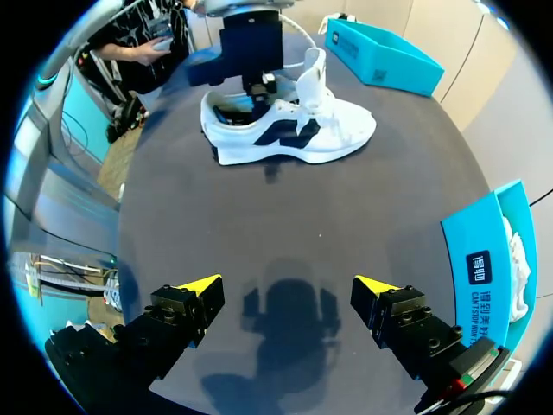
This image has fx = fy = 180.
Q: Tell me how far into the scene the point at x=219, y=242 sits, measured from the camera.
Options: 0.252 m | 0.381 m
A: 0.252 m
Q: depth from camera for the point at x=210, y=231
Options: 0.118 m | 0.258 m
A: 0.258 m
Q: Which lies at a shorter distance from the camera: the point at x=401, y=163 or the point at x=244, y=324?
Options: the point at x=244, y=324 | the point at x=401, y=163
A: the point at x=244, y=324
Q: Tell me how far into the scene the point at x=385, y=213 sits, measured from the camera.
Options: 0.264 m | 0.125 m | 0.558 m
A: 0.264 m
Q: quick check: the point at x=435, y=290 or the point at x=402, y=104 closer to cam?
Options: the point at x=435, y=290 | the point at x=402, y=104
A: the point at x=435, y=290
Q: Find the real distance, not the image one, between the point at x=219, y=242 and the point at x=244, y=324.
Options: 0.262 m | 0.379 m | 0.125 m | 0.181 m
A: 0.125 m
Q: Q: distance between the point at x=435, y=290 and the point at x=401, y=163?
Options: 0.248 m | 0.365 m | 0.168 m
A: 0.248 m
